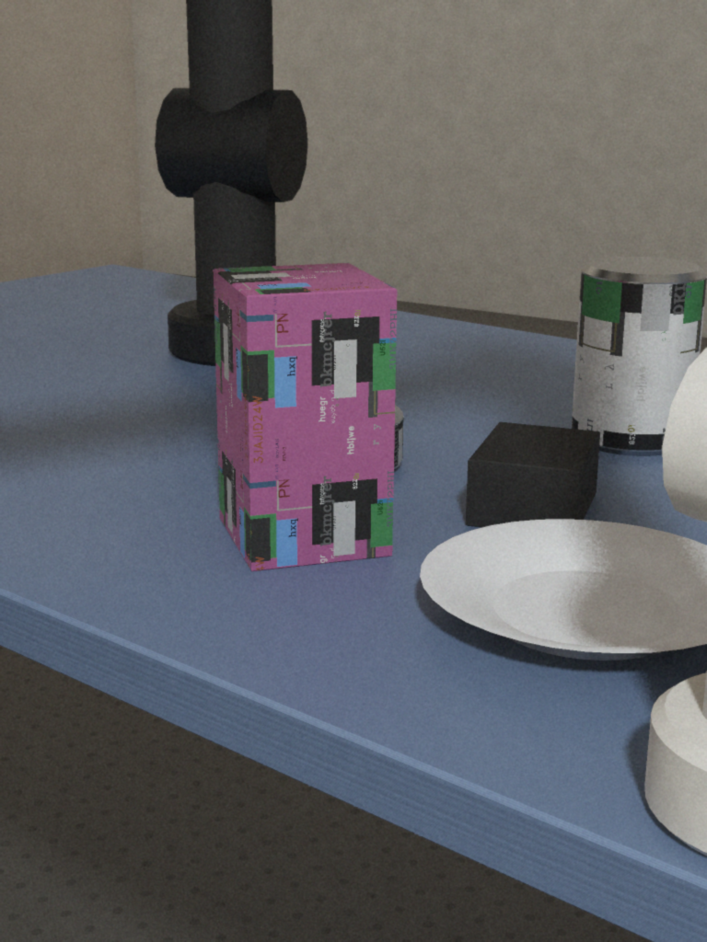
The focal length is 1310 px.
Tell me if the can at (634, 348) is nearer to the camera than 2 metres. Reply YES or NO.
YES.
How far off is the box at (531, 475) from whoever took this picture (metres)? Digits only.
0.656
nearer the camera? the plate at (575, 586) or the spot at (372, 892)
plate at (575, 586)
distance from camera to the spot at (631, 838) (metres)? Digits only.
0.413
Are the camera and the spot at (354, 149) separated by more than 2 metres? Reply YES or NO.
YES.
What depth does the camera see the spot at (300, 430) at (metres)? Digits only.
0.601
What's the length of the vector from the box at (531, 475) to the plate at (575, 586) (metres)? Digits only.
0.082
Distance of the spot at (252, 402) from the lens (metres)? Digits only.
0.591
